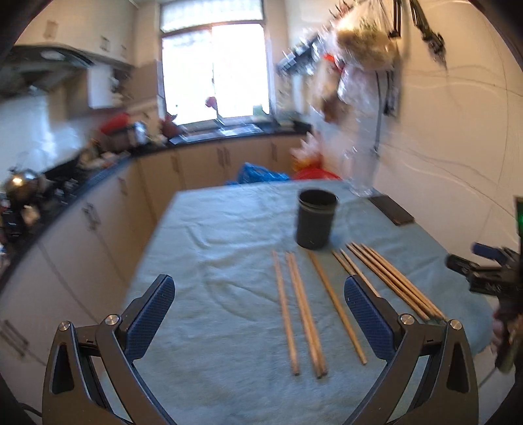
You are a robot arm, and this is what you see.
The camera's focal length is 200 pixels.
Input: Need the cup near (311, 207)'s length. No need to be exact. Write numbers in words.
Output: Five inches.
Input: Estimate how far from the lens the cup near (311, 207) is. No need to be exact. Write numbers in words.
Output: Fourteen inches.
